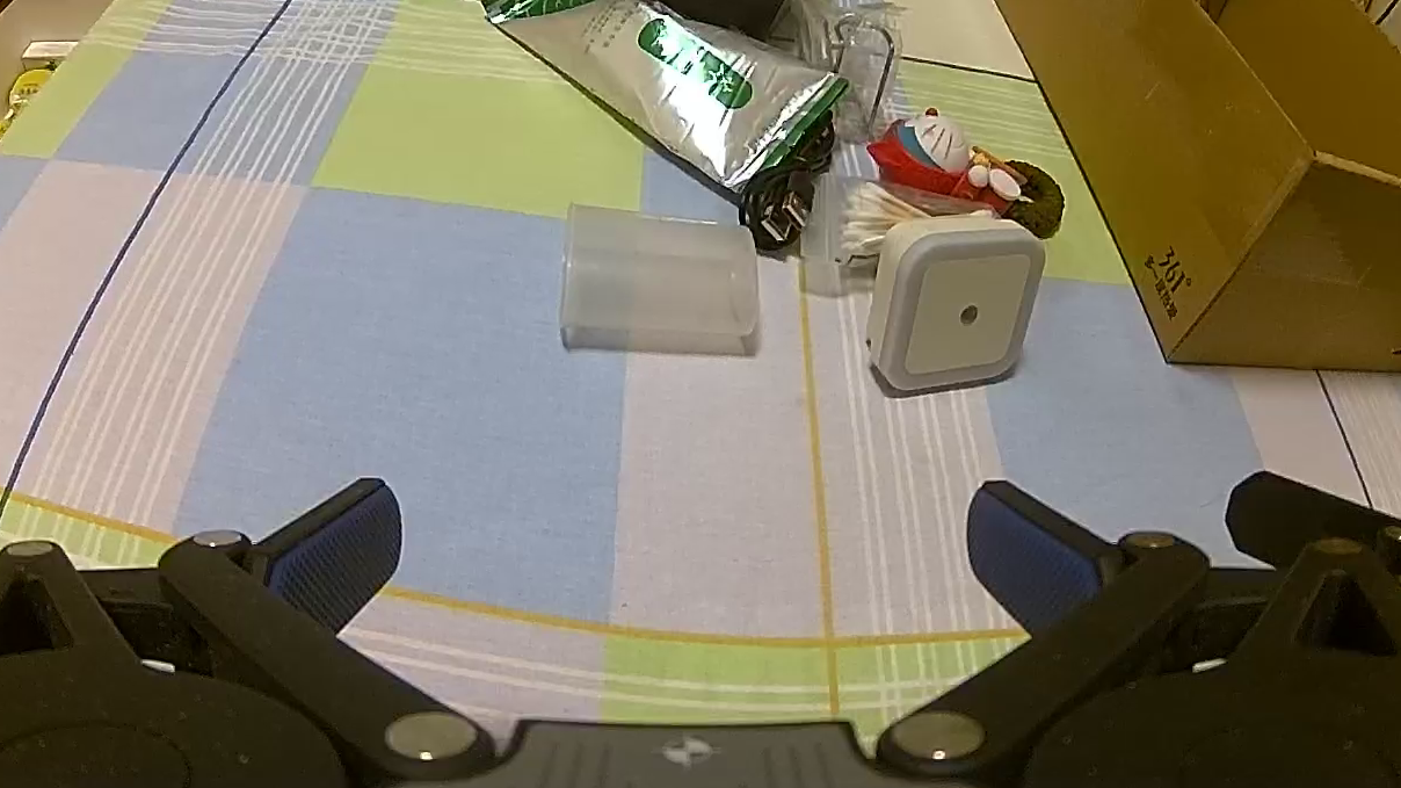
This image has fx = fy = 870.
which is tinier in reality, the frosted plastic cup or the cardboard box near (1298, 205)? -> The frosted plastic cup
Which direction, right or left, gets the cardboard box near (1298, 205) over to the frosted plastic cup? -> Left
